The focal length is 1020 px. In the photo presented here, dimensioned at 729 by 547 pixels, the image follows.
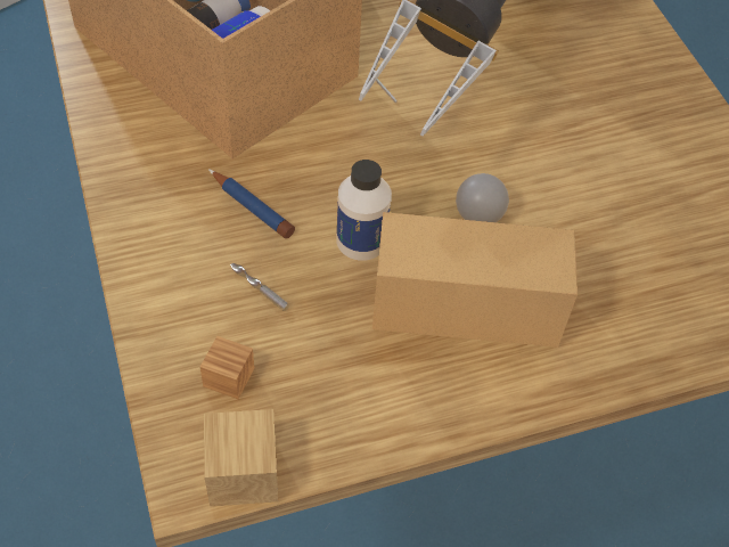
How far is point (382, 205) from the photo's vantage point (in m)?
1.019

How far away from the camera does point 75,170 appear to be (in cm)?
224.1

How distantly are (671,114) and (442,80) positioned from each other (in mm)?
278

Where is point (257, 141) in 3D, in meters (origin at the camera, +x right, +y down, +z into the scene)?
(-0.122, -0.151, 1.170)

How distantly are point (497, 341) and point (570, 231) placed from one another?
131 mm

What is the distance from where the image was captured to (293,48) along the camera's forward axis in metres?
1.109

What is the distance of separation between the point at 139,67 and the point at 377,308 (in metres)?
0.440

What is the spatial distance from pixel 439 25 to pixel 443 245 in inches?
9.07

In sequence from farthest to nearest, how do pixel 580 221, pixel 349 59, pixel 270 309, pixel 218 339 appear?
pixel 349 59 → pixel 580 221 → pixel 270 309 → pixel 218 339

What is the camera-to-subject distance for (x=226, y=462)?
869 mm

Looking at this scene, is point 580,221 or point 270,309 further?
point 580,221

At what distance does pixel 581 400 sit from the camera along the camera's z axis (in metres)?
0.990

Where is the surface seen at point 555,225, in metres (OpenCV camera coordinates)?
(0.209, -0.053, 1.118)

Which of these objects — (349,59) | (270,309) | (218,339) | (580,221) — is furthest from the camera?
(349,59)

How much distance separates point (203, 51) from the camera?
41.61 inches

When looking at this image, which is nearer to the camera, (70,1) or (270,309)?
(270,309)

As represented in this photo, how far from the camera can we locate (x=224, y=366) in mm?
952

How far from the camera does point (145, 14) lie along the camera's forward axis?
1.106 meters

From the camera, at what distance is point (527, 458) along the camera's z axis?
187.9 cm

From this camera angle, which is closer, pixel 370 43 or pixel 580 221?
pixel 580 221

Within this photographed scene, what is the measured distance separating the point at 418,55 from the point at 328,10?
0.618ft

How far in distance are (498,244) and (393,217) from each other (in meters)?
0.105

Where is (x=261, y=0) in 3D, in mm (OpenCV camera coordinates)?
(-131, -346, 1296)
